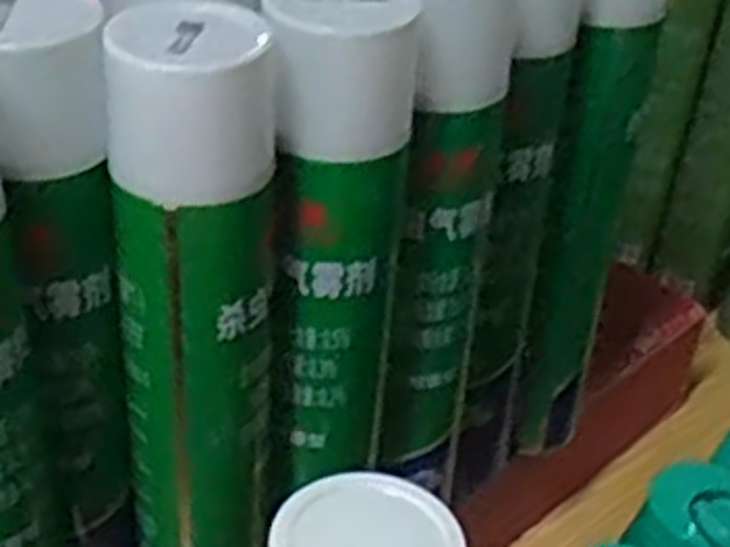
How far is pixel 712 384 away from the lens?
1.03 m

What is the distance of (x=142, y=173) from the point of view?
0.45 meters

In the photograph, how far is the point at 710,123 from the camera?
1.01 meters

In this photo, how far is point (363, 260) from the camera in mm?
521

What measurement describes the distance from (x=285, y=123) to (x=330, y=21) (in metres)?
0.04

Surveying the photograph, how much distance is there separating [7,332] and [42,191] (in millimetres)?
56

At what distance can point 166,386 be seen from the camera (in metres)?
0.51

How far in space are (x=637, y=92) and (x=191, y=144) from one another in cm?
30.6

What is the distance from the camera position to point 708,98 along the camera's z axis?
3.292 feet

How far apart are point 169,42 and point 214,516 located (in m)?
0.23

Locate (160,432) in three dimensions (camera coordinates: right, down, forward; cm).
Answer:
(-9.1, 7.0, 52.9)

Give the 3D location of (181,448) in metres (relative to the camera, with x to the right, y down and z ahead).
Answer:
(-0.082, 0.078, 0.532)

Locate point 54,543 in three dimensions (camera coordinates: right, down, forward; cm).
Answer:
(-14.5, 12.6, 55.2)

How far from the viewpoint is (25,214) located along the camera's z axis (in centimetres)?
46.6

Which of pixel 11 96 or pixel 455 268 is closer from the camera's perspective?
pixel 11 96

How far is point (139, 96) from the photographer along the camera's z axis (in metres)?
0.44

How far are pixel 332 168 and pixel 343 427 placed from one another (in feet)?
0.47

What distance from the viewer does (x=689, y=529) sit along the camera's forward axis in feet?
1.59

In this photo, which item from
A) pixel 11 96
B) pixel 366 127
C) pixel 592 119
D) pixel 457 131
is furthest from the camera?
pixel 592 119

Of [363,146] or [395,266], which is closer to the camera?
[363,146]

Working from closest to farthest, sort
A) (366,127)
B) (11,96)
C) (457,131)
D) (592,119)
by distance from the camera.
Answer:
(11,96), (366,127), (457,131), (592,119)

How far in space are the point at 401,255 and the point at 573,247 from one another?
0.598 ft

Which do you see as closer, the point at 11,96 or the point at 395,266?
the point at 11,96
